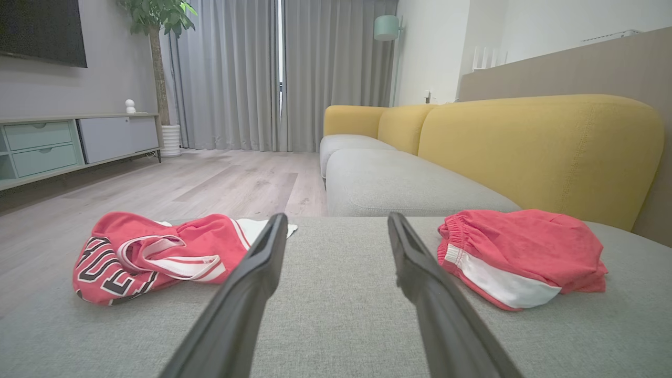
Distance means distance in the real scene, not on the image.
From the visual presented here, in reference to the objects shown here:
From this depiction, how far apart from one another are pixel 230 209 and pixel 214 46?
290.7cm

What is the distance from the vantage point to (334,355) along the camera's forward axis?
0.22m

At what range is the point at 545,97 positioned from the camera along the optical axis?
2.735 ft

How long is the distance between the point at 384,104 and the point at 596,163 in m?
3.31

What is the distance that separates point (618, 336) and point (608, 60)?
110.0 cm

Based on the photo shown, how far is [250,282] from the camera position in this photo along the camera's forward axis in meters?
0.07

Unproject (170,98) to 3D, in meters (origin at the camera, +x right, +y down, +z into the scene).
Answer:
(-2.238, -1.378, 3.397)

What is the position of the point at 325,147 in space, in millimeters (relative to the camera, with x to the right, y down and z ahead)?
(-88, -444, 2143)

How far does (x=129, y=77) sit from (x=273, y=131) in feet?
5.58

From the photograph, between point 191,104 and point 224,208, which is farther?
point 191,104

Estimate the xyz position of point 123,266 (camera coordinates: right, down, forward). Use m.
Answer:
(-0.243, 0.075, 0.284)

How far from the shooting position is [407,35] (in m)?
2.98

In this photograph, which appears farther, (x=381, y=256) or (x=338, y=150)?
(x=338, y=150)

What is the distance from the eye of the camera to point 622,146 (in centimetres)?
64.6

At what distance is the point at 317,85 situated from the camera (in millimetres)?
3565

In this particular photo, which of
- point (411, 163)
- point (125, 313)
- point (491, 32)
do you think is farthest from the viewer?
point (491, 32)

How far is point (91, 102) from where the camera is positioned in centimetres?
215.0

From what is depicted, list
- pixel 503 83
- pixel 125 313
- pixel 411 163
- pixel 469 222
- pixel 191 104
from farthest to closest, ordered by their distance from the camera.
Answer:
1. pixel 191 104
2. pixel 503 83
3. pixel 411 163
4. pixel 469 222
5. pixel 125 313

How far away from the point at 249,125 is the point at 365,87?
172.2cm

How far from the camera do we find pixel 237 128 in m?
3.65

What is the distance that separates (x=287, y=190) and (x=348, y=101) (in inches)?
88.14

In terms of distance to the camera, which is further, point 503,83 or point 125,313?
point 503,83

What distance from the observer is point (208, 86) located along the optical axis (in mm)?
3455
